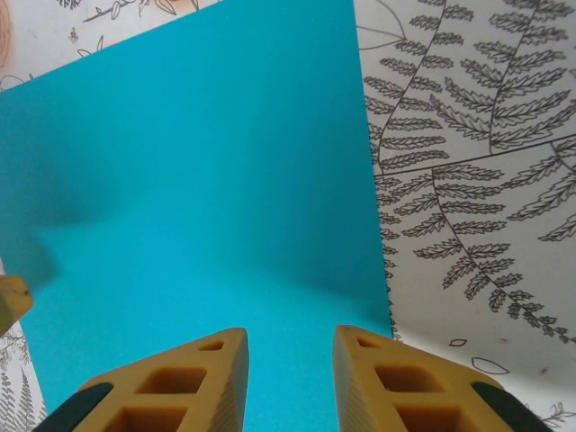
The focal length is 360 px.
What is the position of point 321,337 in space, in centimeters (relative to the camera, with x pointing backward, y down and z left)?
(-11.1, 3.8, -1.0)

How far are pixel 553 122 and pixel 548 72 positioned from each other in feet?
0.035

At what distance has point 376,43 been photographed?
0.087 m

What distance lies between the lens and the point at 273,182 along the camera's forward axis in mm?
107

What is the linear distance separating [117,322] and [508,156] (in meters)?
0.156

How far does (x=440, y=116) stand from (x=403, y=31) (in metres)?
0.022

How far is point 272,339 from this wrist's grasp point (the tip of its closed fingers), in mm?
28

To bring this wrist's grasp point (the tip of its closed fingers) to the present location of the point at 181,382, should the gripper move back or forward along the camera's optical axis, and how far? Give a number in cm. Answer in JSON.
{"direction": "back", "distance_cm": 2.0}

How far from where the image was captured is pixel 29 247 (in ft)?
0.555

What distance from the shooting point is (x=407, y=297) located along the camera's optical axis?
97 mm

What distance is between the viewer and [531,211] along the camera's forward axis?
8.1cm

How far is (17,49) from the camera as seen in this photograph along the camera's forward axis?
14.2cm

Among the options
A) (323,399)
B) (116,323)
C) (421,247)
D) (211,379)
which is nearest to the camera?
(211,379)

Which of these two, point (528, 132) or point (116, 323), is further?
point (116, 323)

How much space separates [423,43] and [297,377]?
4.14 inches

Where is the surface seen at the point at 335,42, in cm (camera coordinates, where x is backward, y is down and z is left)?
(-9.1, -4.4, -1.2)

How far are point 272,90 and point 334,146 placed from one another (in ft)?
0.079

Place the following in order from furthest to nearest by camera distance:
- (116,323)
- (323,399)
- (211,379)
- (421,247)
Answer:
(116,323)
(323,399)
(421,247)
(211,379)

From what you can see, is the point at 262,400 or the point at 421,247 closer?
the point at 421,247

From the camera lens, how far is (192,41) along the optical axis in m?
0.108

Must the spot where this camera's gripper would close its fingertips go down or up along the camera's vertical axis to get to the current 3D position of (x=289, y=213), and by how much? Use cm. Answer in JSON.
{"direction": "up", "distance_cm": 3.5}

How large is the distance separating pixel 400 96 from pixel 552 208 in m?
0.043

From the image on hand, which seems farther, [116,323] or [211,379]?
[116,323]

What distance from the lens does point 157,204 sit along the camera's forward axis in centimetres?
12.8

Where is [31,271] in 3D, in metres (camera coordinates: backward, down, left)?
(-0.173, 0.028, 0.127)

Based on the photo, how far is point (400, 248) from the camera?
3.74 inches

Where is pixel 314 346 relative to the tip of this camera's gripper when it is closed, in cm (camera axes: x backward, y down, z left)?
(-2.0, 0.8, -0.8)
